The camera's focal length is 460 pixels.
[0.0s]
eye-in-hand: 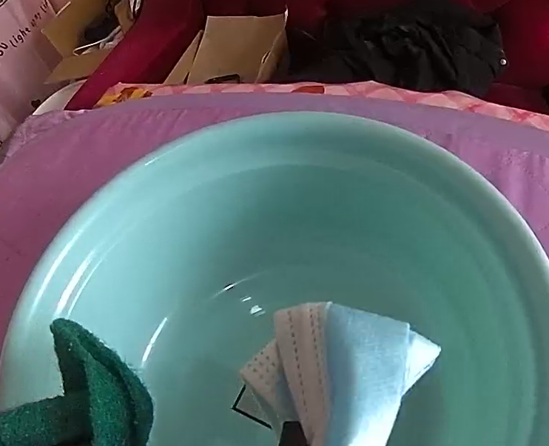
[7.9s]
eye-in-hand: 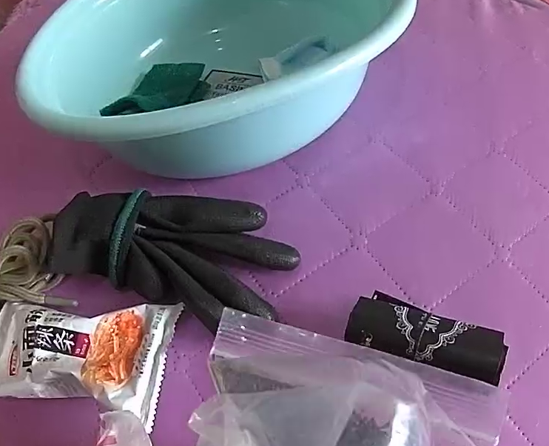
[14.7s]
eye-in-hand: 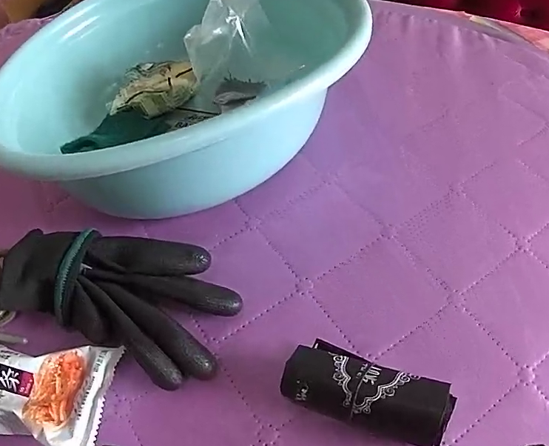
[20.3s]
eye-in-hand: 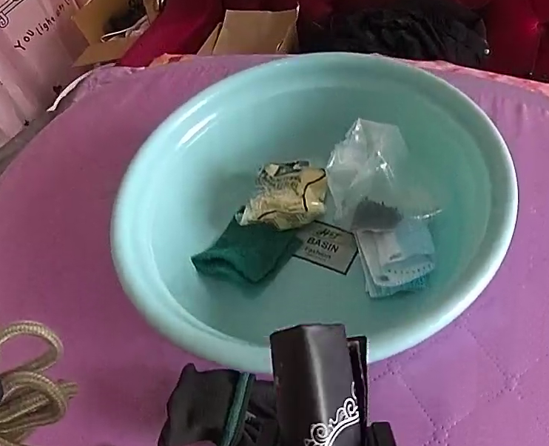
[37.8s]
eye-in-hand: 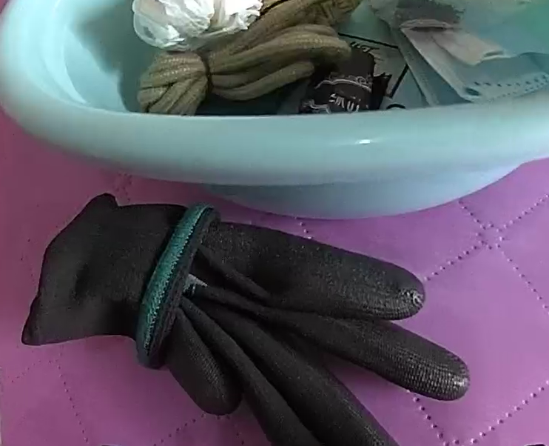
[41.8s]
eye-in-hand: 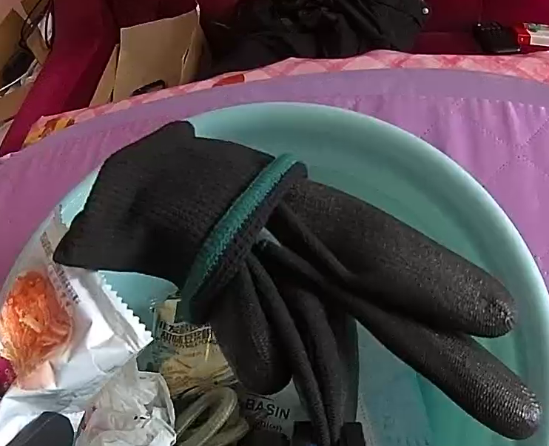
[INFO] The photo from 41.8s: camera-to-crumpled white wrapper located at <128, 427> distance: 19.2 centimetres
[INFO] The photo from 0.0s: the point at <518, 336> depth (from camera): 16.7 centimetres
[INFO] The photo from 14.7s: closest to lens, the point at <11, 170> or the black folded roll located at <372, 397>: the black folded roll located at <372, 397>
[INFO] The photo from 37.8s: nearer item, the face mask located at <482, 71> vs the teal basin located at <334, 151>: the teal basin
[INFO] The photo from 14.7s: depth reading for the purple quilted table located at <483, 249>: 25.1 centimetres
